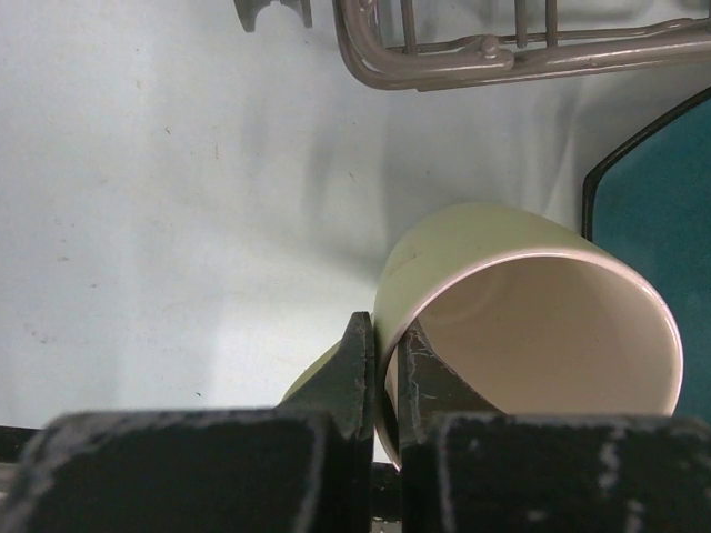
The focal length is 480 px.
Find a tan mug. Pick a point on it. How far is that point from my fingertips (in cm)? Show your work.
Where the fingertips would meet: pixel (389, 324), depth ~ 14.9 cm
Tan mug: pixel (546, 321), depth ~ 17.7 cm
Ahead = object depth - fingertip depth = 17.7 - 14.9 = 2.8 cm
Right of the fingertips ~ 5.8 cm
Down from the fingertips ~ 0.2 cm
Total distance = sqrt(ahead**2 + right**2 + down**2) = sqrt(2.8**2 + 5.8**2 + 0.2**2) = 6.4 cm
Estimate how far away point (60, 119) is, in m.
0.181
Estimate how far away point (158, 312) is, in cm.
20.9
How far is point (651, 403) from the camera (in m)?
0.132
